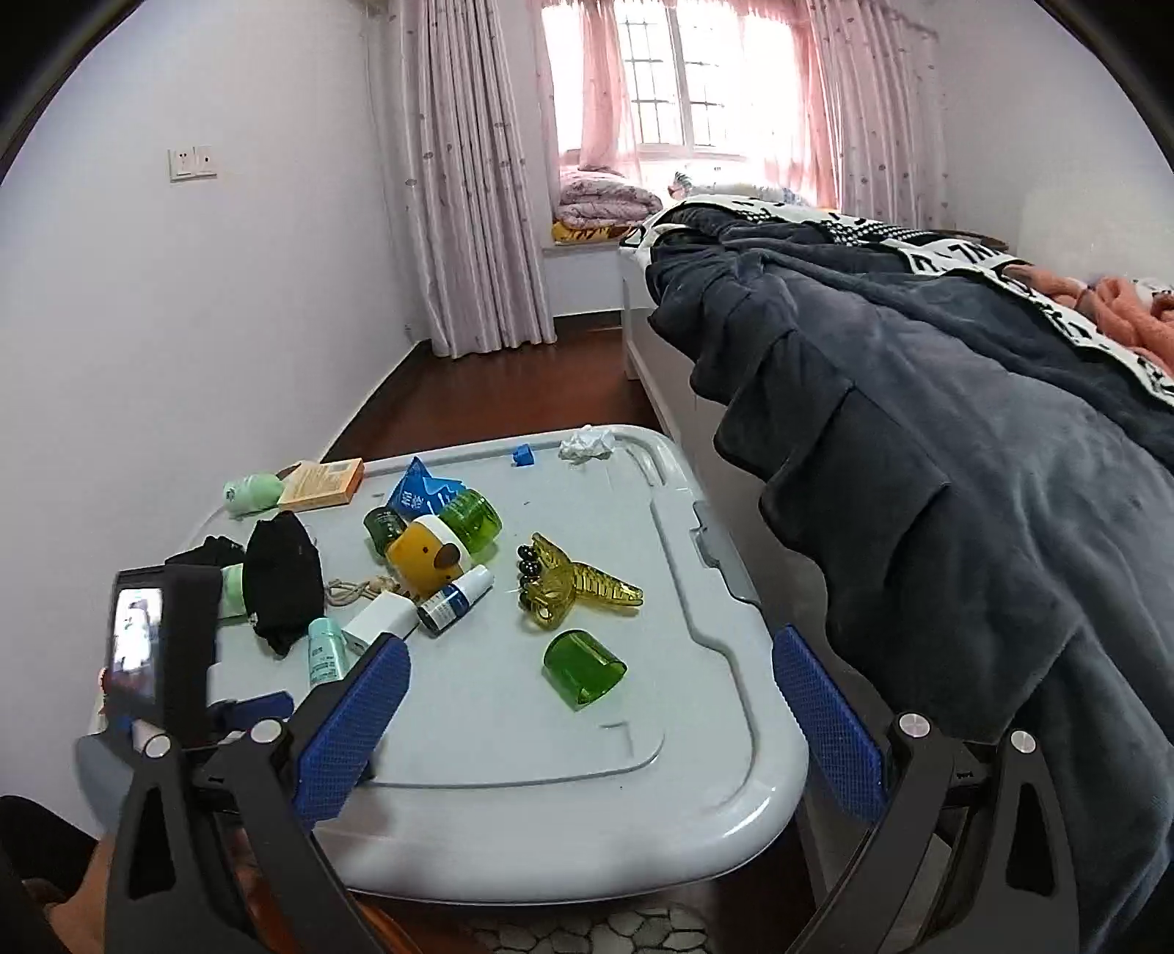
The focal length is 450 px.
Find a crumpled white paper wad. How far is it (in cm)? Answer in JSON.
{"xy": [587, 443], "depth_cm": 45.8}
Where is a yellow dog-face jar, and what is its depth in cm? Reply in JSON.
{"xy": [426, 556], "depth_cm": 31.5}
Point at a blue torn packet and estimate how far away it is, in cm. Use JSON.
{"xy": [423, 494], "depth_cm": 40.6}
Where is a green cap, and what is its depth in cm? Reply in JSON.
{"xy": [583, 669], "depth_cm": 25.4}
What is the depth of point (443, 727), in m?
0.248
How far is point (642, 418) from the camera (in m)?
1.350
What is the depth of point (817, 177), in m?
2.031
